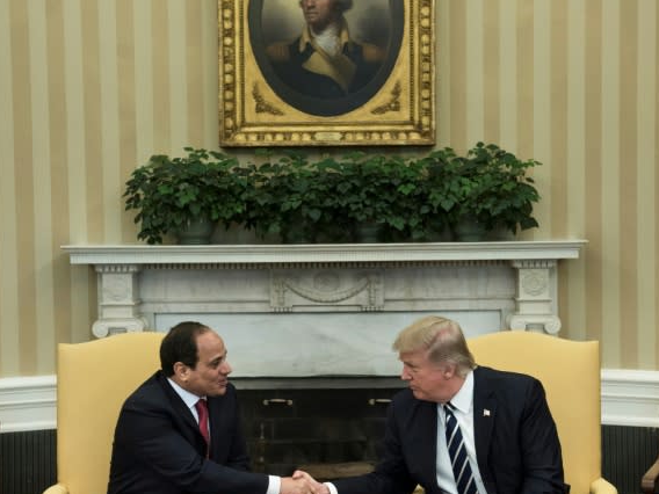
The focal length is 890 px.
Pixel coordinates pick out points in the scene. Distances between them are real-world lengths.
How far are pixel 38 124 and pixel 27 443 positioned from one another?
5.78ft

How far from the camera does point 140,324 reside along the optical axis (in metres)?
4.84

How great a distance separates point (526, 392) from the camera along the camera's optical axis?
115 inches

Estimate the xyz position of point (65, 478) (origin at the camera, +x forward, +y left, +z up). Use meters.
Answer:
(3.38, 1.00, -0.88)

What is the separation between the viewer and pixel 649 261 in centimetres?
491

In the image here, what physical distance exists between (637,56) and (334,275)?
204 cm

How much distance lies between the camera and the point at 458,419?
293cm

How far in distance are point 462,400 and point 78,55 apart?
3.17 m

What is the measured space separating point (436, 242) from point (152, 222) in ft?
4.98

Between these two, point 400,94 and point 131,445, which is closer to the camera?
point 131,445

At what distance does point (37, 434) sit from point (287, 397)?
1398 mm

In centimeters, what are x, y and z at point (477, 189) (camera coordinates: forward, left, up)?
(469, -78, 30)

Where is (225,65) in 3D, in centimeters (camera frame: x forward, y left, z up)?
(498, 58, 101)

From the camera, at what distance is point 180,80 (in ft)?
16.5

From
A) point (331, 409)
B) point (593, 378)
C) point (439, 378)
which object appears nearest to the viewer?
point (439, 378)

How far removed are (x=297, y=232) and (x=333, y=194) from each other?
0.95 feet

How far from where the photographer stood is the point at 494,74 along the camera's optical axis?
5004 mm

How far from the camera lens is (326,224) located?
4782 millimetres

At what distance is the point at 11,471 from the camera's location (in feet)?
15.9

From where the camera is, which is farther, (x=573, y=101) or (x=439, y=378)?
(x=573, y=101)

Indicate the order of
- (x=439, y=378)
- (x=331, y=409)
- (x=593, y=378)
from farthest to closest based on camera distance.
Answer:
(x=331, y=409) > (x=593, y=378) > (x=439, y=378)

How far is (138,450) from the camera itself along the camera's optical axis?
3027 mm

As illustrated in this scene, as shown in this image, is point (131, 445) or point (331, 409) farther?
point (331, 409)
